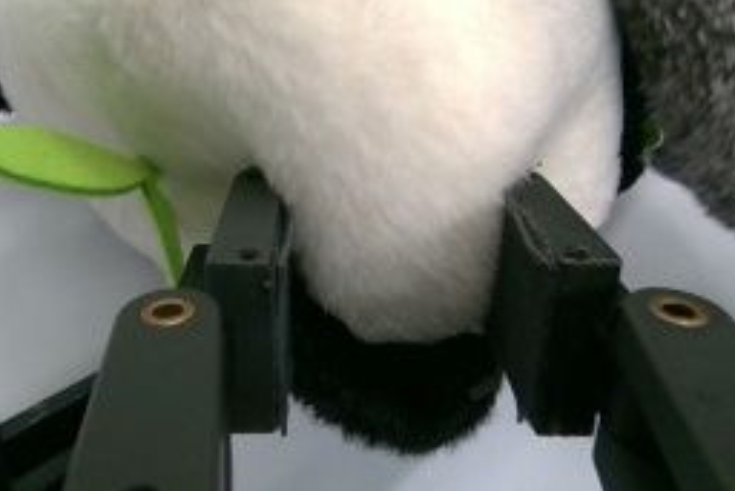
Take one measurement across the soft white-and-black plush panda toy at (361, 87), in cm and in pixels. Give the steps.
Actual span ≈ 11.6 cm
Endpoints: (1, 87), (618, 87)
Span in pixels = 618 − 1 = 617 px
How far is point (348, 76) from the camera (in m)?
0.086
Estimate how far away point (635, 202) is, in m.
0.262
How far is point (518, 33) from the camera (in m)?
0.096
